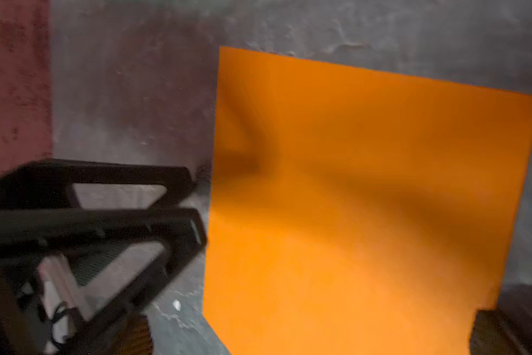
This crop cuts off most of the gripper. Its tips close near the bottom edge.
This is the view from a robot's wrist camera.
What move in the plane normal to the approach direction makes the tool tip face the paper at (368,171) head-on (centimetres)? -> Right by 2.0 centimeters; up by 2.1 centimeters
how far is the paper at (368,171) in front of gripper along the direction its pointing
(in centimetres) -> Approx. 4.1 centimeters
